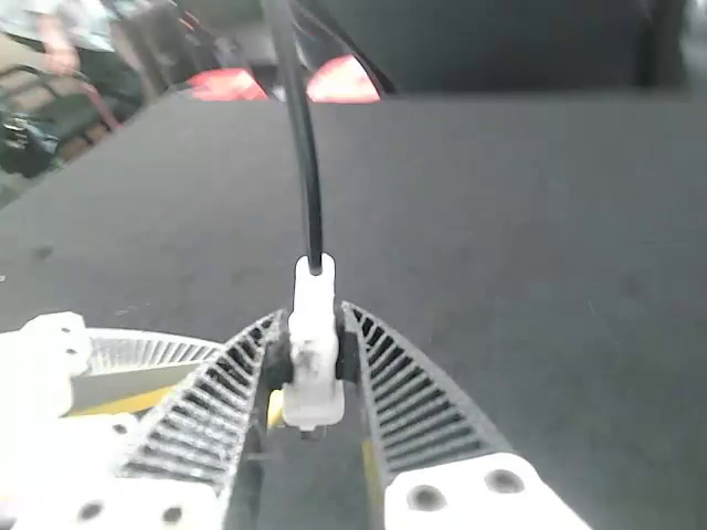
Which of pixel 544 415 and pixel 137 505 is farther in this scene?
pixel 544 415

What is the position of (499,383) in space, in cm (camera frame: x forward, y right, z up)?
(24.6, 7.5, -6.2)

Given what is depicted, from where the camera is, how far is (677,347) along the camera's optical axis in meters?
0.23

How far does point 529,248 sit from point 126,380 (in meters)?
0.24

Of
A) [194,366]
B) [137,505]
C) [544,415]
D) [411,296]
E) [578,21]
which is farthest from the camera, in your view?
[578,21]

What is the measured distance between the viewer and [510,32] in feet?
1.70

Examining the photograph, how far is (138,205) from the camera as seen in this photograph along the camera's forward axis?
549 mm

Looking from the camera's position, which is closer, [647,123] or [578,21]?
[647,123]

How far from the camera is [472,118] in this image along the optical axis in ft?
1.53

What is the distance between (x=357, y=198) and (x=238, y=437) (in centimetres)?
34.6

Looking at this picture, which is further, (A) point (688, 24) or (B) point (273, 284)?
(A) point (688, 24)

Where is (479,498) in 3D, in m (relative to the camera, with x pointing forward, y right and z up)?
(0.073, 0.019, -0.035)

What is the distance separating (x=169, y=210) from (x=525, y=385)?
40.1 centimetres

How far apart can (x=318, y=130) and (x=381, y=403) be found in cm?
49.3

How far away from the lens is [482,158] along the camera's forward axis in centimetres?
40.9

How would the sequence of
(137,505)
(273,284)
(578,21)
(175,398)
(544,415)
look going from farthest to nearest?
(578,21), (273,284), (544,415), (175,398), (137,505)

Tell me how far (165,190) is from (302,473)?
1.330ft

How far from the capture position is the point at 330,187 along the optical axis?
1.481 ft

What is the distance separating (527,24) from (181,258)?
0.41m

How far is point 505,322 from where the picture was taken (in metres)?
0.27

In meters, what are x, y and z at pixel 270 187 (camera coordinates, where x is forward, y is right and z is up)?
(0.489, -0.075, 0.069)

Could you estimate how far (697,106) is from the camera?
369 millimetres

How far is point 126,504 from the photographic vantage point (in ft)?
0.23
